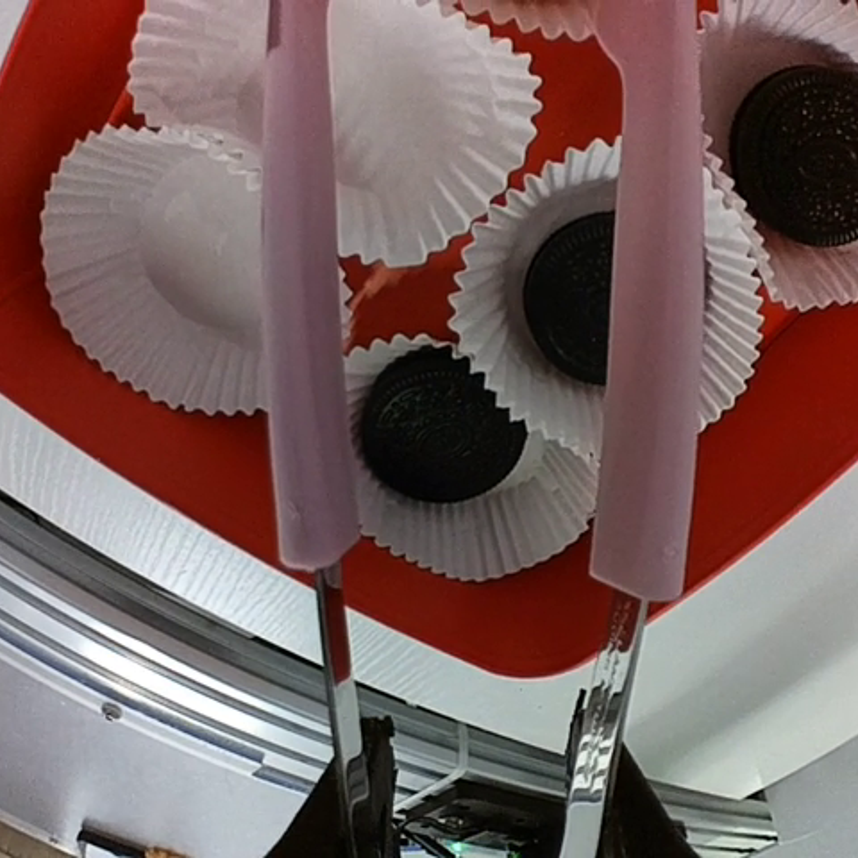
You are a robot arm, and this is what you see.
Input: If the photo is flipped horizontally, on which side of the paper cup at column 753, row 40 would the black cookie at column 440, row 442 appear: left or right?
Output: Right.
Input: If I poke the paper cup on its right side, will it slide toward the centre of the photo?
Output: Yes.
Input: If a point cloud filter discards everything beyond a cutoff distance, which of the black cookie or the paper cup could survive while the other is cut?
Output: The paper cup.
Input: Does the black cookie fall short of being as close to the camera as the paper cup?
Output: Yes.
